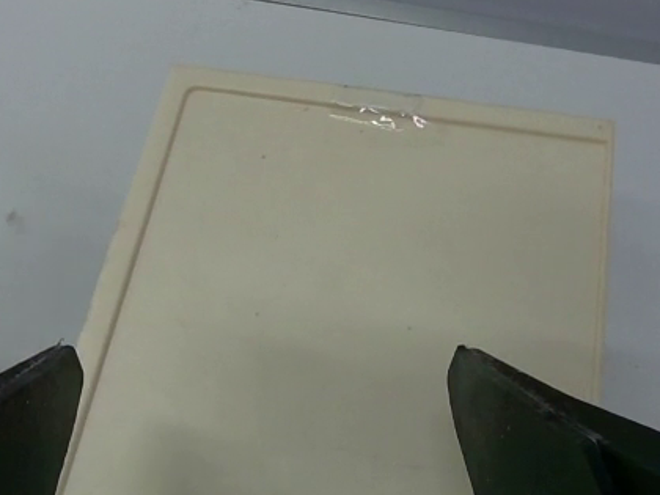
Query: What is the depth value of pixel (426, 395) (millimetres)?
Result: 195 millimetres
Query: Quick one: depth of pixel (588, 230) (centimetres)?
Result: 21.5 centimetres
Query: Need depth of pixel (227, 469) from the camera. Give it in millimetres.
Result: 187 millimetres
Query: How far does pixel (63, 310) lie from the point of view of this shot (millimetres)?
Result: 451 millimetres
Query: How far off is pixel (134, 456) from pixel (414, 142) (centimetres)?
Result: 14.5 centimetres
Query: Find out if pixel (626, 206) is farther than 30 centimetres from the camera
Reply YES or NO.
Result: YES
